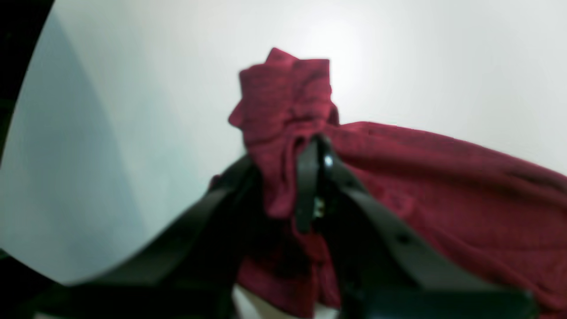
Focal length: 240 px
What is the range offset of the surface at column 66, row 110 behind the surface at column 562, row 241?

2.5 cm

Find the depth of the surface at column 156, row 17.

19.1 cm

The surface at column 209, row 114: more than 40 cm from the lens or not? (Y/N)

N

